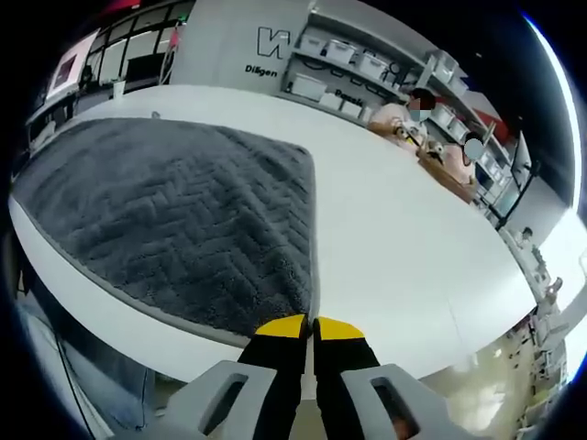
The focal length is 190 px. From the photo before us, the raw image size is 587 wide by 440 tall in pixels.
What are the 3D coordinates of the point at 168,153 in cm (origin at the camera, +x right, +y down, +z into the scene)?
(-18.4, -10.1, 20.3)

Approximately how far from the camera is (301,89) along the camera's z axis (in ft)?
6.221

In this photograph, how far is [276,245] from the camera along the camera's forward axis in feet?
0.505

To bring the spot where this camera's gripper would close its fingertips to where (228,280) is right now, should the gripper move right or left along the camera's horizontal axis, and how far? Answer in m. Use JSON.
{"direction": "left", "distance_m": 0.062}

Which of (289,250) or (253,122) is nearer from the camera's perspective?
(289,250)

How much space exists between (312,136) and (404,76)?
2.903 metres

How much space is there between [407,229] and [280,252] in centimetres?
21.8

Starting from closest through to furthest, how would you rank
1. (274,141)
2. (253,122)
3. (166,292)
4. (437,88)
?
(166,292)
(274,141)
(253,122)
(437,88)

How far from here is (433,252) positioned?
255 mm

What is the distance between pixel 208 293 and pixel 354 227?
0.564 feet

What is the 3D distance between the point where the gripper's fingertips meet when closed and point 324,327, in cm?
3.6

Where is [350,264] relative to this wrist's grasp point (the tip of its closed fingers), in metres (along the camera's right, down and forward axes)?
(0.034, -0.020, 0.051)

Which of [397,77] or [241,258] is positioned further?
[397,77]

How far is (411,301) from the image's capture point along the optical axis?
6.61 inches

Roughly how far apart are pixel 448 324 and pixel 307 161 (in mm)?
304

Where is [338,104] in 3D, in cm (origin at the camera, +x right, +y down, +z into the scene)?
(43.1, -148.7, 199.0)

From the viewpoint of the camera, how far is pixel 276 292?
127 millimetres

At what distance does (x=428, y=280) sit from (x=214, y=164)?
0.306 metres

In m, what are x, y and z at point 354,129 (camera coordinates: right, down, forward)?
(0.244, -0.467, 0.821)

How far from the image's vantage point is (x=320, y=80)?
2091mm

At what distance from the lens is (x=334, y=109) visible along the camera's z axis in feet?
6.629

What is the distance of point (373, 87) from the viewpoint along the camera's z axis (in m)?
2.127

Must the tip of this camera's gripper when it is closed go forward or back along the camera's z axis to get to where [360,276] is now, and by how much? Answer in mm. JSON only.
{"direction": "forward", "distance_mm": 44}

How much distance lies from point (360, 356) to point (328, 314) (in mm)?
68

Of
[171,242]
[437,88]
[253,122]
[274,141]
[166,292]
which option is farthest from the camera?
[437,88]

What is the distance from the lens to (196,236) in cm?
13.6

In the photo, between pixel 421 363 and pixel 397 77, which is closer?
pixel 421 363
